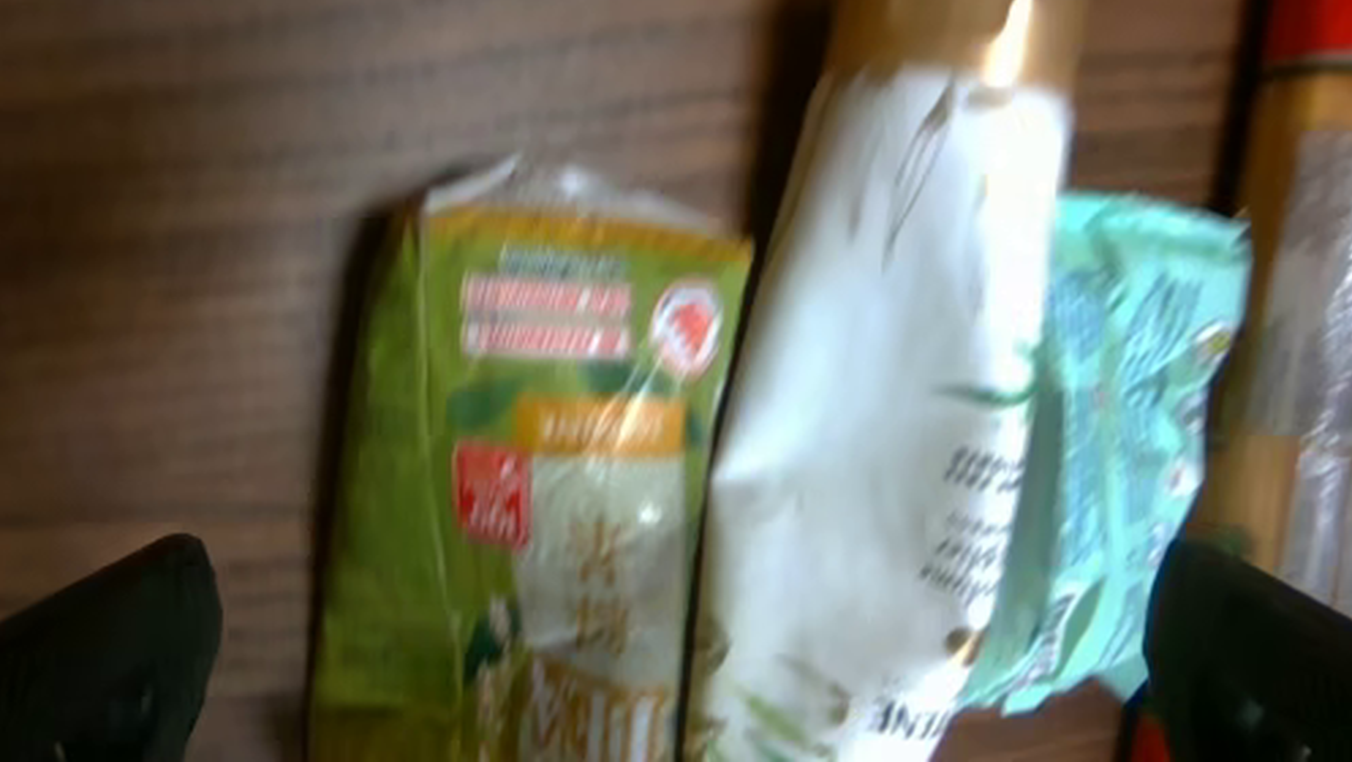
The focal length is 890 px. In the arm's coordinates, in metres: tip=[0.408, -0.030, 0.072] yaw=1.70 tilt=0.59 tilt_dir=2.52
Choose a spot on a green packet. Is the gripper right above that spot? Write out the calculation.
Green packet: pixel (559, 297)
Going straight down, the gripper lands at: (558, 497)
Gap right in the image ≈ 0.001 m
Gap up in the image ≈ 0.028 m
Image right, in the arm's axes = (cos(yaw), sin(yaw)) = (cos(1.70), sin(1.70)) = (-0.129, 0.992)
Image up, in the arm's axes = (-sin(yaw), cos(yaw)) = (-0.992, -0.129)
Move = gap right * image right + gap up * image up = 0.001 * (-0.129, 0.992) + 0.028 * (-0.992, -0.129) = (-0.028, -0.003) m
Target = tip + move = (0.408, -0.030) + (-0.028, -0.003) = (0.380, -0.033) m
Length of the move = sqrt((-0.028)^2 + (-0.003)^2) = 0.028 m
Lined up (within 0.02 m)? 0.028 >= 0.02, so no
